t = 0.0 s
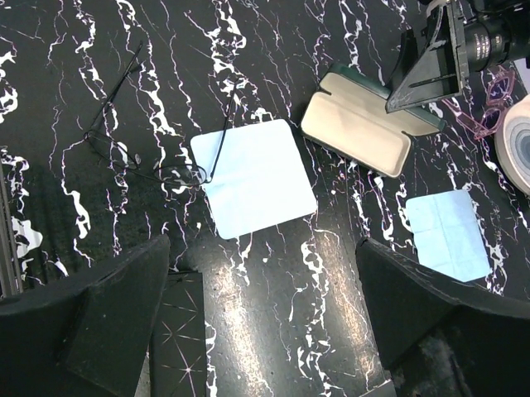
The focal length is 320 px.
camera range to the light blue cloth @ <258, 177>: 42cm
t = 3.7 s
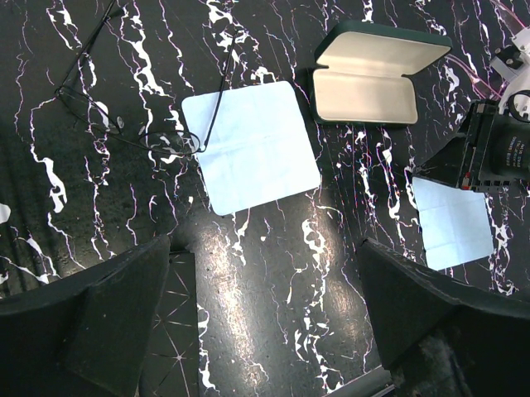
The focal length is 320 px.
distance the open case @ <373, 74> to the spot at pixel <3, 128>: 42cm
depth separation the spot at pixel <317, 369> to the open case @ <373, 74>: 6cm
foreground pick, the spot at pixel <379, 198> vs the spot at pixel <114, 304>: the spot at pixel <114, 304>
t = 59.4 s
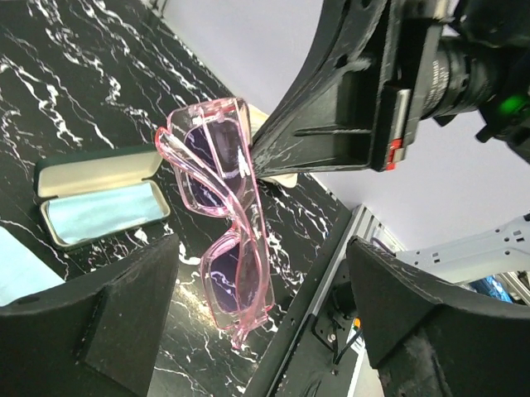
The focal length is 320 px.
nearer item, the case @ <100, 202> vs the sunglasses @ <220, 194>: the sunglasses
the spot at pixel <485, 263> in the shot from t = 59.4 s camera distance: 44cm
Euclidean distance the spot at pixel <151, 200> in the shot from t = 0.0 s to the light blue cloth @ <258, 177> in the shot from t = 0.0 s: 13cm
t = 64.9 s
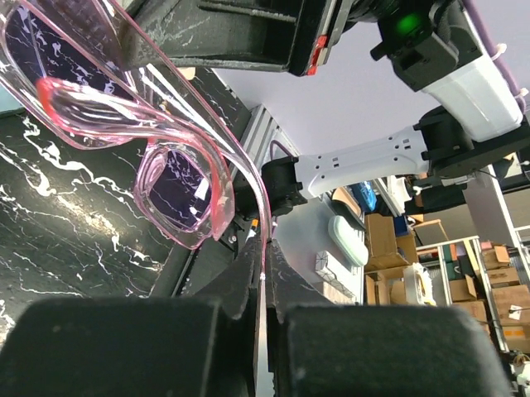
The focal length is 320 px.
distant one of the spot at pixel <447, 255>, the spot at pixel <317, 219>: the spot at pixel <447, 255>
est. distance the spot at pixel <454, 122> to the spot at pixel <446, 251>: 384cm
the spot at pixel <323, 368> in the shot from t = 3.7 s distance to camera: 37cm
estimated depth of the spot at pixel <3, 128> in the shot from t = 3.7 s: 29cm
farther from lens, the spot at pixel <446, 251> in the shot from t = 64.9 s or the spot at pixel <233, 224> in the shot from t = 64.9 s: the spot at pixel <446, 251> in the shot from t = 64.9 s
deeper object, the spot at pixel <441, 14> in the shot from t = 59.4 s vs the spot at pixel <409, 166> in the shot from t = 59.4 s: the spot at pixel <409, 166> in the shot from t = 59.4 s
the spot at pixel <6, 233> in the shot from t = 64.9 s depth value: 33cm
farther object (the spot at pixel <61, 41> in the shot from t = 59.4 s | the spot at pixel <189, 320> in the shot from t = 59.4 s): the spot at pixel <61, 41> in the shot from t = 59.4 s
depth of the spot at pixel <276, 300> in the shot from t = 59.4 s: 54cm
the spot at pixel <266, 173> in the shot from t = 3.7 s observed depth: 37cm
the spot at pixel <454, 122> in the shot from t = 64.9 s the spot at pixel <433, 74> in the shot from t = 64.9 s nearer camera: the spot at pixel <433, 74> in the shot from t = 64.9 s
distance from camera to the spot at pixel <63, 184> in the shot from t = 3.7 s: 30cm
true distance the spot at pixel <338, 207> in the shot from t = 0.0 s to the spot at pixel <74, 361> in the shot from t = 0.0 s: 40cm
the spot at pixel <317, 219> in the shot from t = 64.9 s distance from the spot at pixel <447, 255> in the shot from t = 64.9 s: 349cm
